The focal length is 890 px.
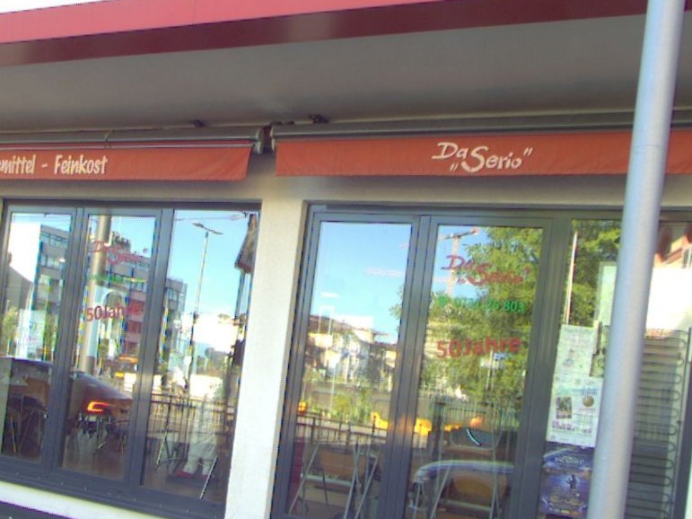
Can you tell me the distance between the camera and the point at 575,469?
18.6ft

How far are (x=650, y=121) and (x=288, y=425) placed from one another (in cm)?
455

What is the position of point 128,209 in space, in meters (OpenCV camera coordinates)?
(-1.79, -0.40, 7.20)

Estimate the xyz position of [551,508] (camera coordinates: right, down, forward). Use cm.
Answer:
(128, 152, 567)

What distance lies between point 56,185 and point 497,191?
371cm

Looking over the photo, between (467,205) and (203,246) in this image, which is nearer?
(467,205)

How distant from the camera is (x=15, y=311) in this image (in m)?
7.85

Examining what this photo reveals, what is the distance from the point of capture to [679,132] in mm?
2200

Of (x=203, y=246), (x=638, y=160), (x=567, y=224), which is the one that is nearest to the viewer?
(x=638, y=160)

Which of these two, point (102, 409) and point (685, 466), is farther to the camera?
point (102, 409)

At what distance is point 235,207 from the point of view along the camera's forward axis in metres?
6.83

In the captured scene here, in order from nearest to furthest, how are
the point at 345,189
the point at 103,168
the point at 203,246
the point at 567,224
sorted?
the point at 567,224
the point at 345,189
the point at 103,168
the point at 203,246

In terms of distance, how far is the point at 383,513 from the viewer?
6908 mm

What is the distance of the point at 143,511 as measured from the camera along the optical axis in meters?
6.51

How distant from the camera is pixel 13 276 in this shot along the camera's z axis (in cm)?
787

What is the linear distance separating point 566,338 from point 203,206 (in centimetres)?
284

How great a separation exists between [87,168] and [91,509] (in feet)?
8.61

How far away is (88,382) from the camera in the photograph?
1010 cm

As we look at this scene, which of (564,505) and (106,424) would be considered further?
(106,424)

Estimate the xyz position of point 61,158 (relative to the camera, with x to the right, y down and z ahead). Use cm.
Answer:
(-228, -79, 702)

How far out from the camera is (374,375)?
6.55 metres

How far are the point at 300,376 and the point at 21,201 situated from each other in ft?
10.3

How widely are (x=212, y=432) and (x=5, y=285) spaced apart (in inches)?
92.5
